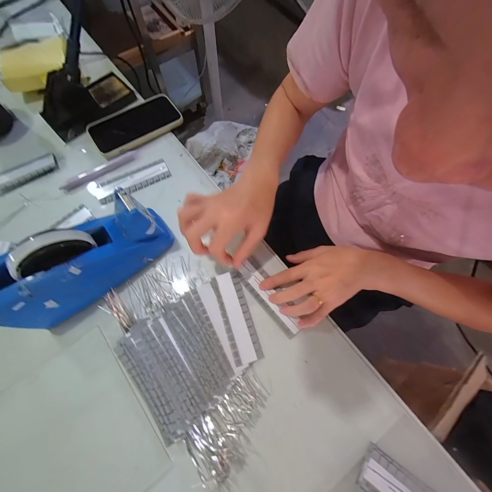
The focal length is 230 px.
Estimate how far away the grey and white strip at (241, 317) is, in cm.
33.0
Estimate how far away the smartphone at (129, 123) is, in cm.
42.5
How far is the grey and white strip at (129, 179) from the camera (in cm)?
39.8
